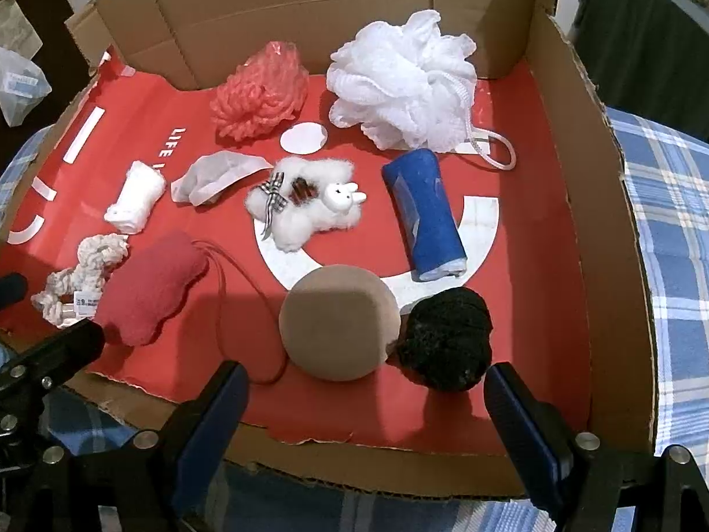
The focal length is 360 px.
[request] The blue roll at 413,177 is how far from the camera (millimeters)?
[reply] Roughly 180 mm
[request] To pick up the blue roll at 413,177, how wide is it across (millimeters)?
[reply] Roughly 25 mm
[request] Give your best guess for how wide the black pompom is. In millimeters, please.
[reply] Roughly 34 mm
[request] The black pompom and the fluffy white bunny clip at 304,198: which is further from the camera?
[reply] The fluffy white bunny clip
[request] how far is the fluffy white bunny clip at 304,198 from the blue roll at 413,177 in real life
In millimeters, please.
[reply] Roughly 58 mm
